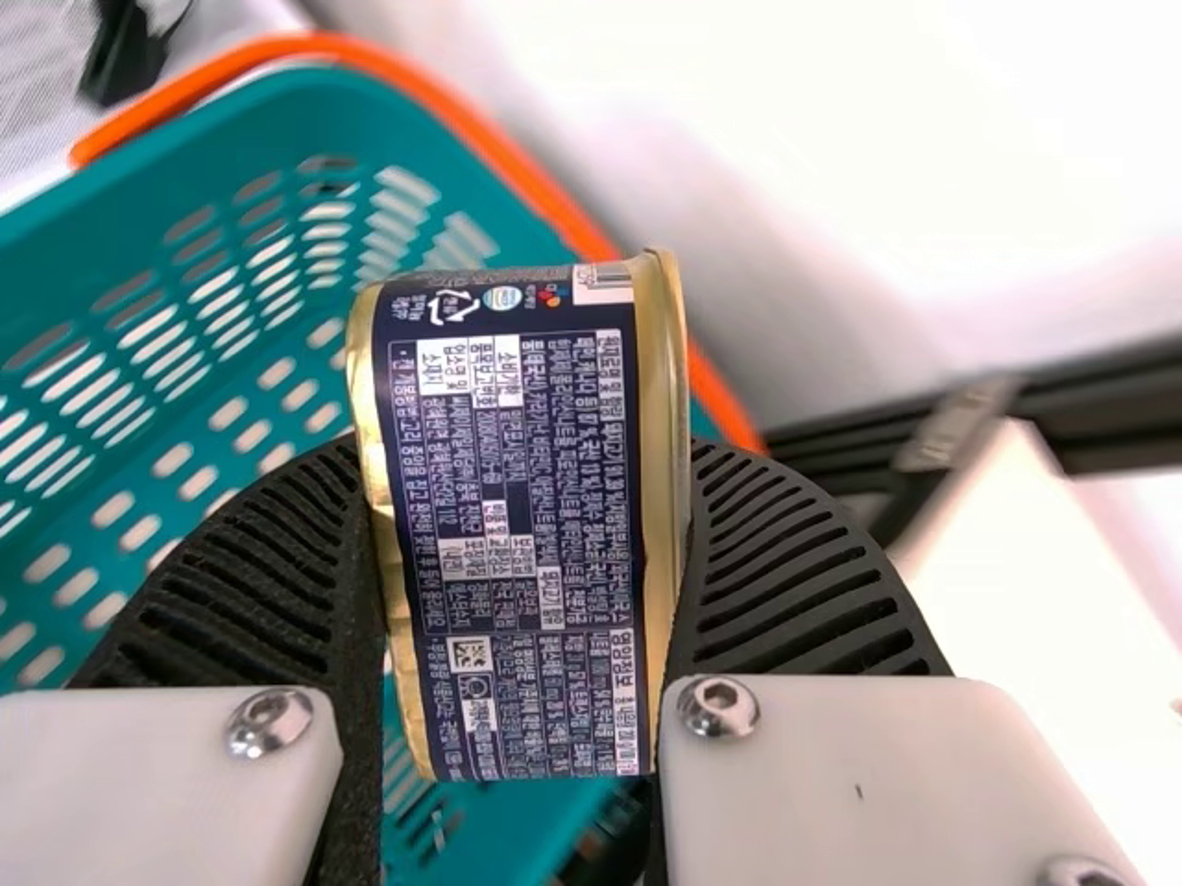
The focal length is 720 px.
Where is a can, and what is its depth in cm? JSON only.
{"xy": [519, 395], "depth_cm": 10.6}
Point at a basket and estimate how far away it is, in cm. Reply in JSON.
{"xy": [178, 281], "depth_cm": 28.8}
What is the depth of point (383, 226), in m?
0.353
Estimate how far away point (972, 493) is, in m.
0.309
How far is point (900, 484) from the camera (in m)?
0.344
